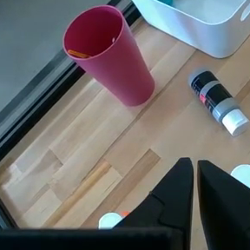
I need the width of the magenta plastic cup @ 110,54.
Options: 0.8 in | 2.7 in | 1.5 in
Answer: 2.7 in
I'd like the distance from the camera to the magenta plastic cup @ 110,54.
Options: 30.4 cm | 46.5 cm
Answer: 30.4 cm
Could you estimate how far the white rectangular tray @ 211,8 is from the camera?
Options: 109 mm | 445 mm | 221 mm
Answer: 445 mm
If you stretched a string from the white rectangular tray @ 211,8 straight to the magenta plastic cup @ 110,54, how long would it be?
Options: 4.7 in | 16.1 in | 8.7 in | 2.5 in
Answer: 8.7 in
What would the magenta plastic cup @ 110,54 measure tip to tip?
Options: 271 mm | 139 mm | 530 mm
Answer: 139 mm
